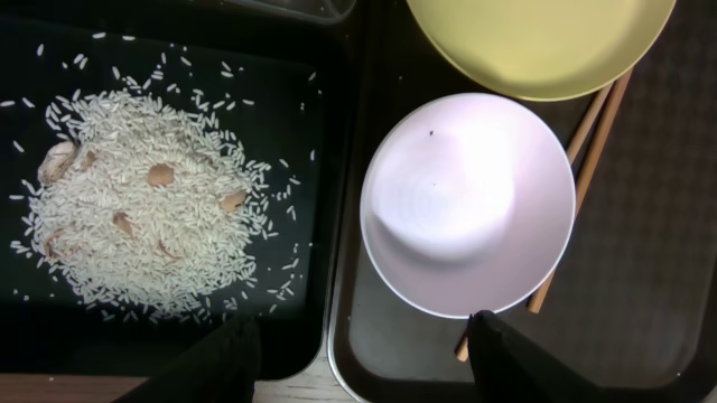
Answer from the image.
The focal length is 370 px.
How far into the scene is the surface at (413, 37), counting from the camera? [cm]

22.3

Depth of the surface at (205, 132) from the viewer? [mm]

210

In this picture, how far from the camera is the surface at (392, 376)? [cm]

24.5

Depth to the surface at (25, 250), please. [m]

0.203

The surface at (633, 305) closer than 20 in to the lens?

yes

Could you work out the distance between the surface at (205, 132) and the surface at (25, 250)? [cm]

12.1

